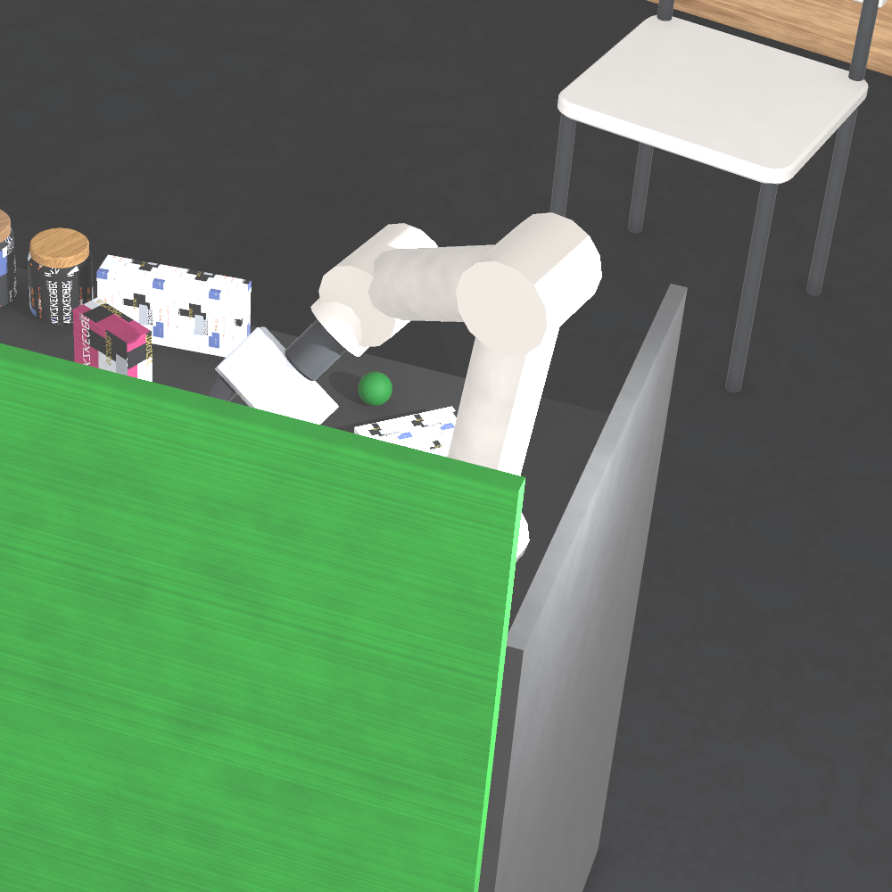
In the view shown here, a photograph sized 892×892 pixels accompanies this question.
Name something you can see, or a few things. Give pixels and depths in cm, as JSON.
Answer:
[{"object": "jar", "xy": [59, 275], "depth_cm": 275.2}]

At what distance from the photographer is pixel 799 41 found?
5.15 m

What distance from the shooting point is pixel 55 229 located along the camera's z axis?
9.160 ft

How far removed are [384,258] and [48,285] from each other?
0.64 metres

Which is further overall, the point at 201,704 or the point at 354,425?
the point at 354,425

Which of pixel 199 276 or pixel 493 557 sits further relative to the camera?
pixel 199 276

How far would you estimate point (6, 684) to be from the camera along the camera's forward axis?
2.27 meters

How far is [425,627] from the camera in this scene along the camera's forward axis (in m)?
2.05

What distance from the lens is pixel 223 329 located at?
2.75m

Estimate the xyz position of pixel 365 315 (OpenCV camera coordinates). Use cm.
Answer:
(-8.1, -13.2, 230.5)

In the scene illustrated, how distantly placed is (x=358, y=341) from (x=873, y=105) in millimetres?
2904

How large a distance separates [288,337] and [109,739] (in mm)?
705

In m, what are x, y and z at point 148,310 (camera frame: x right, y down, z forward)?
(-0.359, -0.163, 2.756)

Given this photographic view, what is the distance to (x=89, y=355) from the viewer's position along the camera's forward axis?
2553mm

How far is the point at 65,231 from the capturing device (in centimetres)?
279.0

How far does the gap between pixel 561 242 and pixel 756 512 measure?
1.87m

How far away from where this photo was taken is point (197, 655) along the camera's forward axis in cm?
216.3

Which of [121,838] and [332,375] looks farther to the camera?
[332,375]
